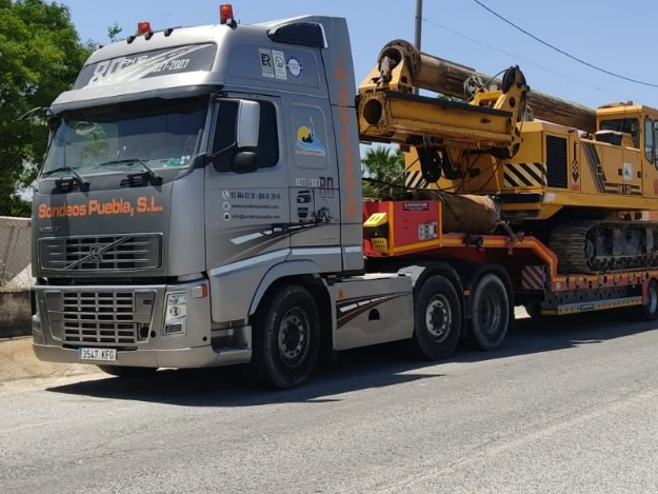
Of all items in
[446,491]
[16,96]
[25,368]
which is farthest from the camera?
[16,96]

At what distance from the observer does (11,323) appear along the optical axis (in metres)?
12.7

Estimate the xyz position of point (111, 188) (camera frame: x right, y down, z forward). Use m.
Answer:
(-2.05, -0.56, 9.22)

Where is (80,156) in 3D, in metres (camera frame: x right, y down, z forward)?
(-2.45, -0.90, 9.70)

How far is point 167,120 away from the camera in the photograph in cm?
922

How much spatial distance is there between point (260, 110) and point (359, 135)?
2108 mm

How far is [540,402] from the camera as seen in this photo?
27.8 ft

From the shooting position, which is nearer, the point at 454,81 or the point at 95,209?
the point at 95,209

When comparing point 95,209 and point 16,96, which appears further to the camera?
point 16,96

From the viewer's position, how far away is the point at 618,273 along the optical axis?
16.3 meters

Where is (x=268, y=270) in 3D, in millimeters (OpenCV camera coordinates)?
(-580, 224, 9434)

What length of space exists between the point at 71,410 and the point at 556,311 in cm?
815

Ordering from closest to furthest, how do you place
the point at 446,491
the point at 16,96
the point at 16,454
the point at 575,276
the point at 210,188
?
1. the point at 446,491
2. the point at 16,454
3. the point at 210,188
4. the point at 575,276
5. the point at 16,96

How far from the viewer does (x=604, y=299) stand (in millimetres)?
16043

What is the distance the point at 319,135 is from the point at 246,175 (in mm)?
1183

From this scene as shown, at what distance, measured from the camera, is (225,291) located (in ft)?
29.6

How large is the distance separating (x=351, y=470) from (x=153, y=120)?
4513 millimetres

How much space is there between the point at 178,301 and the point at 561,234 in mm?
8212

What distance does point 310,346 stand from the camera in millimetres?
10064

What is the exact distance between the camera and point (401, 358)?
12285 millimetres

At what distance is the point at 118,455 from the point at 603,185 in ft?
36.6

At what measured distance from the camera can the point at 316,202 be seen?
32.9 ft

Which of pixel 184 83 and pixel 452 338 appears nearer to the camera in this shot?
pixel 184 83
